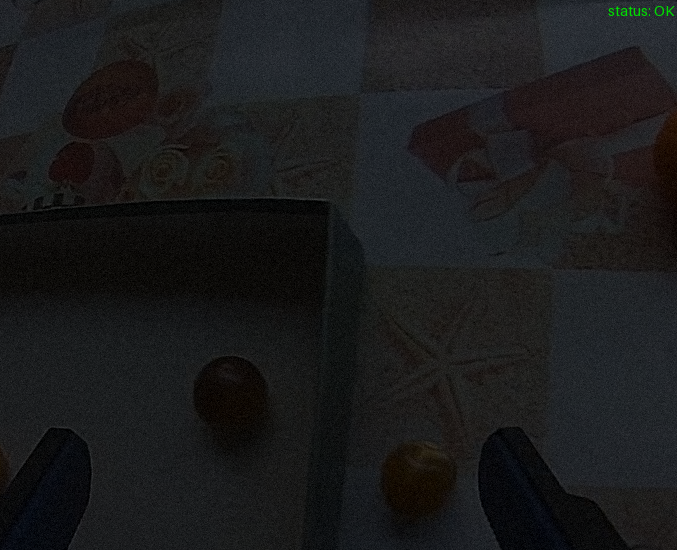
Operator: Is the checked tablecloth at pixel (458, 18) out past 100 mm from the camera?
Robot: Yes
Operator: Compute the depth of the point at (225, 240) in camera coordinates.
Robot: 196 mm
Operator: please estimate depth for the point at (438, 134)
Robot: 200 mm
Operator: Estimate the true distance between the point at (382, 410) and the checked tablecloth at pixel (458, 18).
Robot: 144 mm
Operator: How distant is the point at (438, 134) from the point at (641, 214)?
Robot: 72 mm
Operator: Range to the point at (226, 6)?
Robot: 247 mm
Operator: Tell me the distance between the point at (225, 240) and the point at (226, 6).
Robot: 119 mm
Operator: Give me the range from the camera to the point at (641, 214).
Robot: 174 mm
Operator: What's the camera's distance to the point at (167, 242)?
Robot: 203 mm
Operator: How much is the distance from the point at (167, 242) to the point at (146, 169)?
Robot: 46 mm
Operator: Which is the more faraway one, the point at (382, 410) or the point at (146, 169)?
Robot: The point at (146, 169)
